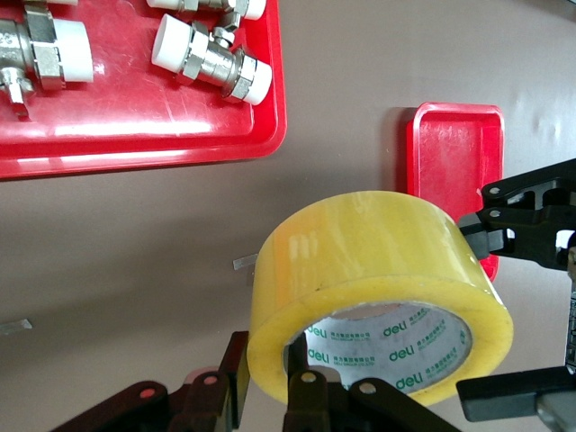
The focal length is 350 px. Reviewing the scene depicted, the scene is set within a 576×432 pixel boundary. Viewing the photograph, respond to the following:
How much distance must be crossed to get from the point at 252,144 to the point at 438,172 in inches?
14.96

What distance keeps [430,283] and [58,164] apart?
282mm

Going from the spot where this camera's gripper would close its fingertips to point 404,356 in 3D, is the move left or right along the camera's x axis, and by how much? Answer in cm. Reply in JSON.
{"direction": "right", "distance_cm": 7.2}

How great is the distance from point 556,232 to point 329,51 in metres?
0.336

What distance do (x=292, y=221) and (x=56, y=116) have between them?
0.782 feet

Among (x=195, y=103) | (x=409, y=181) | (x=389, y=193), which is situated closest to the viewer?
(x=389, y=193)

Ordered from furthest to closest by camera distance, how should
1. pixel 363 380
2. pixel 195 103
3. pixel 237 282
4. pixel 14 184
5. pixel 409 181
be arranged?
pixel 409 181 > pixel 237 282 > pixel 195 103 > pixel 14 184 > pixel 363 380

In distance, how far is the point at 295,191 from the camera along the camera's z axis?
429 millimetres

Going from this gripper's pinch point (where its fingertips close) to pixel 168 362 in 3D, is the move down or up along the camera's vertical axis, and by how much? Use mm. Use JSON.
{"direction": "down", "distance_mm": 86}

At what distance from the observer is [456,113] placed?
1.888ft

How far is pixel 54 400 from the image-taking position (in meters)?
0.304

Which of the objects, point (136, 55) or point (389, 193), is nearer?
point (389, 193)

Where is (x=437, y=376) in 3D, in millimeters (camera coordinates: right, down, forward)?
(72, 77, 170)

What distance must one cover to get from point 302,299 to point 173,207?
0.837 feet

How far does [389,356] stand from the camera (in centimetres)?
19.4

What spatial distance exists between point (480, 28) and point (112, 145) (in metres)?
0.658

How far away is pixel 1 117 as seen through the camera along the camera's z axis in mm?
260

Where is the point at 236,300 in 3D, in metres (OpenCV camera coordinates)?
(-0.062, 0.092, 0.398)

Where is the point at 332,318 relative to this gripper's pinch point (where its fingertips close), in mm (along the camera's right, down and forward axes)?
(36, -3, 46)

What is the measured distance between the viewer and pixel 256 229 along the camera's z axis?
404 millimetres

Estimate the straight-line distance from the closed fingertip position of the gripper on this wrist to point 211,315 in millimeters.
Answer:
236

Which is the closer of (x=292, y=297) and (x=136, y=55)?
(x=292, y=297)

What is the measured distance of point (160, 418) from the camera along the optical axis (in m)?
0.106

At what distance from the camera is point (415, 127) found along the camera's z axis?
516mm

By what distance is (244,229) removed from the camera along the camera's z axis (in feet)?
1.294

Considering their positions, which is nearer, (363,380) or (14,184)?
(363,380)

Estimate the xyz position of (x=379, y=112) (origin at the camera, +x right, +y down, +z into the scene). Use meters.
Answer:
(0.127, -0.153, 0.499)
